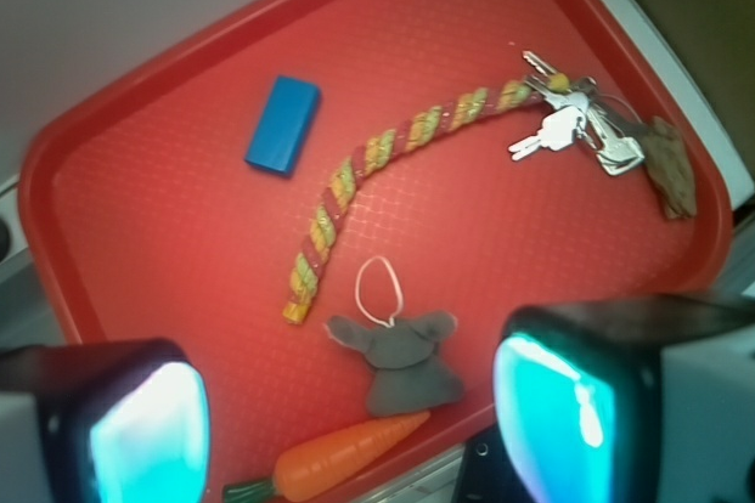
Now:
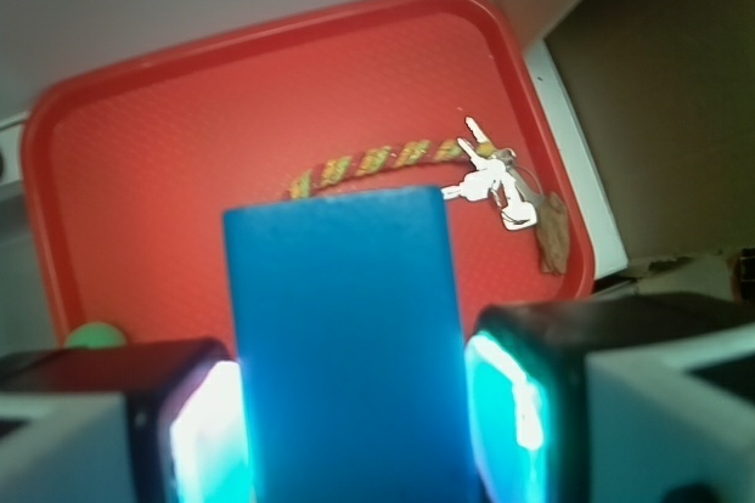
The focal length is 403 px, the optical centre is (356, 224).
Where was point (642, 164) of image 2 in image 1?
[752, 58]
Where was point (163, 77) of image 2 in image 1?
[158, 93]
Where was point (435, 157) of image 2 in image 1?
[499, 106]
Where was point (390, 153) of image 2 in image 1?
[443, 113]
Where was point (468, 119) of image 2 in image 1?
[526, 53]
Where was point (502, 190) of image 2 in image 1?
[592, 128]
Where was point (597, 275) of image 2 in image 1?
[733, 207]
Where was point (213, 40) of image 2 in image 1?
[204, 37]
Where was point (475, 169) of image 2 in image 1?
[553, 109]
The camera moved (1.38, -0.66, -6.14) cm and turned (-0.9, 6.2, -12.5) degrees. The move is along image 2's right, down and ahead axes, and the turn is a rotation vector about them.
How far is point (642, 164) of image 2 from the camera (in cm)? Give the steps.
Match in image 1: (752, 58)
Lens distortion: too large to triangulate
Estimated depth ≈ 30.5 cm
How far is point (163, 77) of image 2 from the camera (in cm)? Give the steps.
Match in image 1: (158, 93)
Lens distortion: small
Corrected for the turn = (158, 93) rotated by (0.9, -6.2, 12.5) degrees = (136, 31)
Disparity in y = 31 − 77 = -46 px
Pixels from centre = 31 − 224 = -193 px
Depth = (focal length × move down − pixels from centre × move ahead) / disparity = (403 × (-0.66) − (-193) × (-6.14)) / (-46) = (-265.98 − 1185.02) / (-46) = -1451 / (-46) = 31.5 cm
